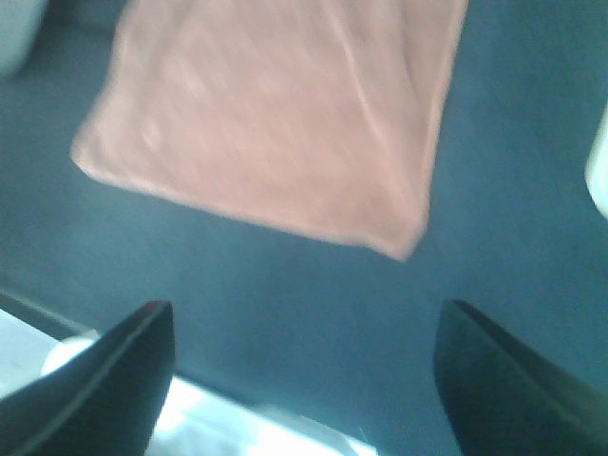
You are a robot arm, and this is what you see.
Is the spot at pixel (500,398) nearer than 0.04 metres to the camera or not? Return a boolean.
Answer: False
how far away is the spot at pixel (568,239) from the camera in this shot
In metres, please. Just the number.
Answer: 0.368
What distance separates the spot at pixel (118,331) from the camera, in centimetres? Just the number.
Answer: 9.8
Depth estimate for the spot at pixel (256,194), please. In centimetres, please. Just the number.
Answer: 43.3
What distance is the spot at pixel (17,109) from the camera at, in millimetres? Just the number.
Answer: 503
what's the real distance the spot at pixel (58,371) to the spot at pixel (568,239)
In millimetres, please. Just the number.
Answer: 376
